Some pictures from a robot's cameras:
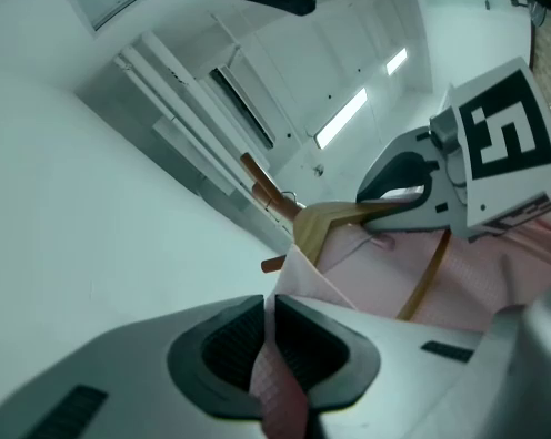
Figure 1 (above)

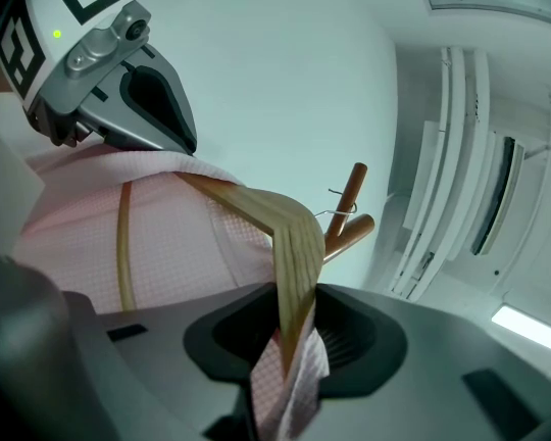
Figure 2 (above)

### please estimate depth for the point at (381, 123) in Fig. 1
218.6 cm.

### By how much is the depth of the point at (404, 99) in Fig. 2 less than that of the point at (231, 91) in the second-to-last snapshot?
36.1 cm.

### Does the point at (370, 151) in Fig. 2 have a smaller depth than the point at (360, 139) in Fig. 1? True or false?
True.

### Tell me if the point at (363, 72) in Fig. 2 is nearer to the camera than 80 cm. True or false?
True.

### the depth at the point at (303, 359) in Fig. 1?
7.7 cm.

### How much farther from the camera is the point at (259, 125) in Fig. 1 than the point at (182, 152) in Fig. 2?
99.8 cm.

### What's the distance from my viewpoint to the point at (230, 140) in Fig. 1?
96.9 cm.

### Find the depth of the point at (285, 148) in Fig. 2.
32.0 cm.

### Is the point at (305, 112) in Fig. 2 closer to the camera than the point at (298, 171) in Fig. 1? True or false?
True.

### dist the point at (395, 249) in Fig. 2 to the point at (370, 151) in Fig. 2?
87.4 cm.

